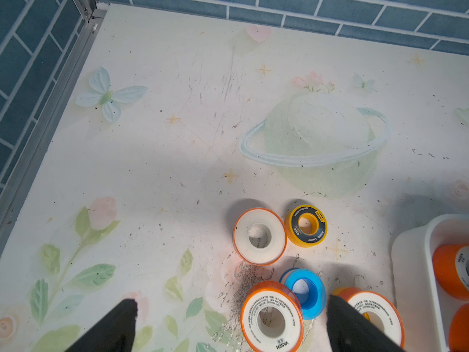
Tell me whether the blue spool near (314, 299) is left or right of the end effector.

right

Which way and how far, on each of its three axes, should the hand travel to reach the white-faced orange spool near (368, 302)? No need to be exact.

161 mm to the right / 125 mm down / 86 mm forward

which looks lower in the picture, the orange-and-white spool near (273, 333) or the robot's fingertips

the orange-and-white spool near (273, 333)

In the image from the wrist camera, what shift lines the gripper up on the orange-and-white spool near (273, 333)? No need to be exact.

51 mm to the right / 160 mm down

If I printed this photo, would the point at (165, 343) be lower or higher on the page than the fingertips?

lower

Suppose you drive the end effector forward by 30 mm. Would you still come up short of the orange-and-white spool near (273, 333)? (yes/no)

yes

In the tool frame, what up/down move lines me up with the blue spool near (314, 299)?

145 mm down

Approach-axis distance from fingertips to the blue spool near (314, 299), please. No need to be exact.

approx. 103 mm

